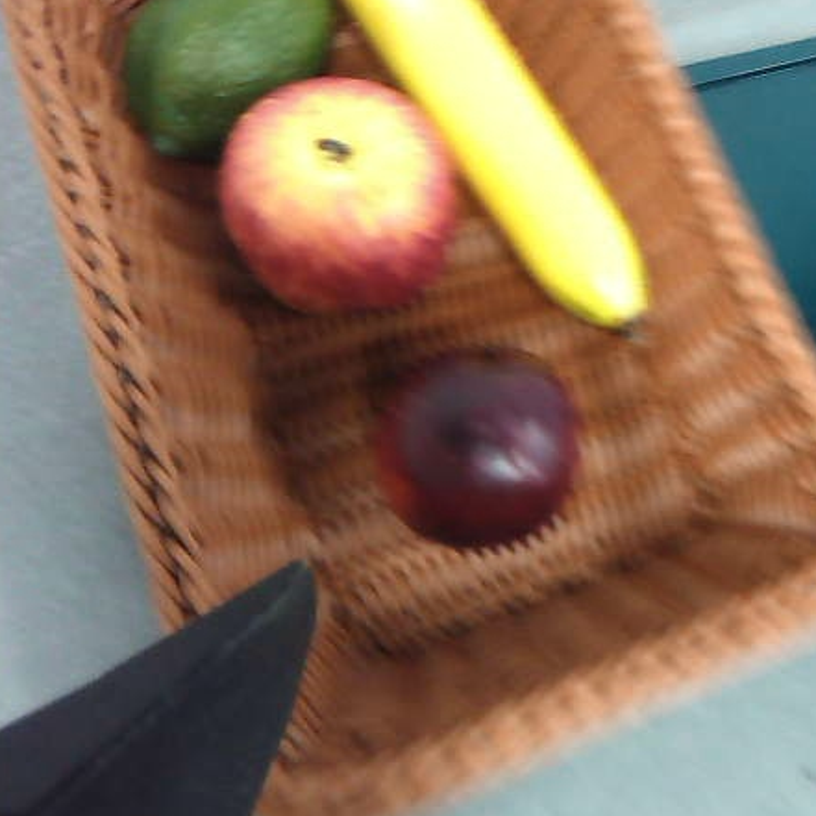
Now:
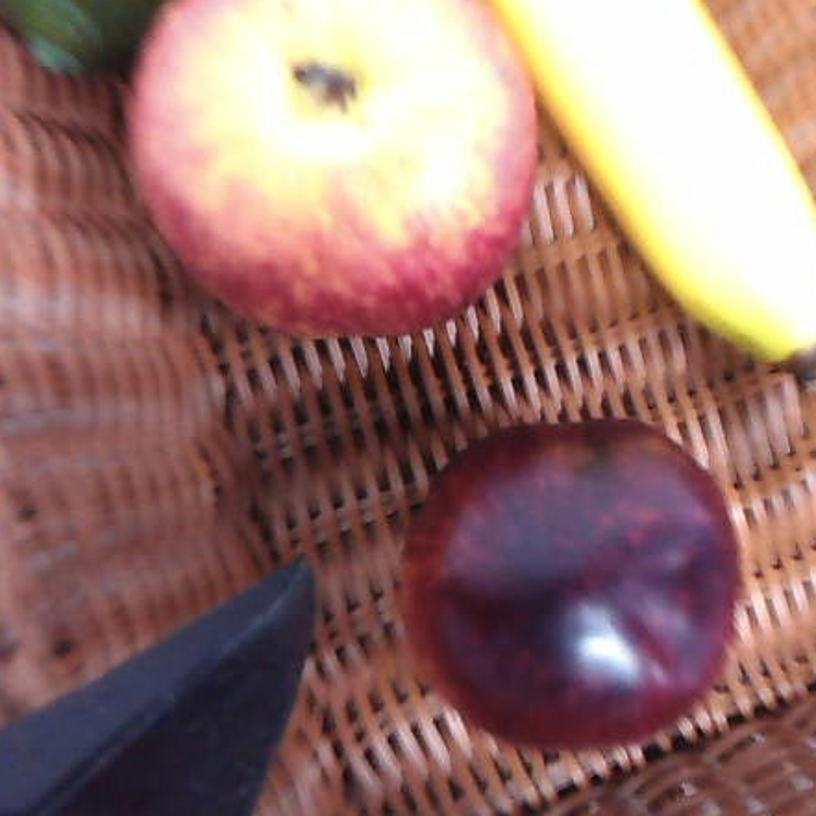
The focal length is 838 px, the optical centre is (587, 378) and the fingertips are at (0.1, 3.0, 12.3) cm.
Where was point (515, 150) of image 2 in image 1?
[443, 189]
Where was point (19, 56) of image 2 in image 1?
[144, 148]
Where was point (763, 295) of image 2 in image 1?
[593, 283]
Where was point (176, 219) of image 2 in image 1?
[247, 221]
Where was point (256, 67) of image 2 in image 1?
[296, 142]
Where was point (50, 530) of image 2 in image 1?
[168, 407]
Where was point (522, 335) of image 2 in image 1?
[451, 324]
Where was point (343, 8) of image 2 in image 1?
[344, 113]
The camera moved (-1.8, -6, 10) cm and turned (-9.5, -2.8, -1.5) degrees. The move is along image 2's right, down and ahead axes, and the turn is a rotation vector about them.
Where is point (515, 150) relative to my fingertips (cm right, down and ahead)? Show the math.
In image 1: (443, 189)
Lens distortion: small
Without the rotation = (443, 189) rotated by (9.5, 2.8, 1.5) degrees = (485, 34)
Parallax in y = 34 - 150 = -116 px
Pixels from centre = 34 - 378 = -344 px
Depth = (focal length · move down - pixels from centre · move ahead) / parallax = (838 · (-6) - (-344) · 10) / (-116) = (-5028 - (-3440)) / (-116) = -1588 / (-116) = 13.7 cm
Right of the camera = (x - centre x) · depth / focal length = (515 - 587) · 13.7 / 838 = -1.2 cm
Down from the camera = (y - centre y) · depth / focal length = (150 - 378) · 13.7 / 838 = -3.7 cm
From the fingertips = (right, down, depth) - fingertips = (-1.2, -3.7, 13.7) - (0.1, 3.0, 12.3) = (-1.3, -6.7, 1.4) cm
Is that point where the fingertips would close? no
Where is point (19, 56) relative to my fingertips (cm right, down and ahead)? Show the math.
In image 1: (144, 148)
Lens distortion: small
Without the rotation = (144, 148) rotated by (9.5, 2.8, 1.5) degrees = (178, -14)
Parallax in x = 178 - 19 = 159 px
Pixels from centre = 178 - 587 = -409 px
Depth = (focal length · move right - pixels from centre · move ahead) / parallax = (838 · (-1.8) - (-409) · 10) / 159 = (-1508.4 - (-4090)) / 159 = 2581.6 / 159 = 16.2 cm
Right of the camera = (x - centre x) · depth / focal length = (19 - 587) · 16.2 / 838 = -11.0 cm
Down from the camera = (y - centre y) · depth / focal length = (56 - 378) · 16.2 / 838 = -6.2 cm
From the fingertips = (right, down, depth) - fingertips = (-11.0, -6.2, 16.2) - (0.1, 3.0, 12.3) = (-11.1, -9.2, 3.9) cm
Is that point where the fingertips would close? no
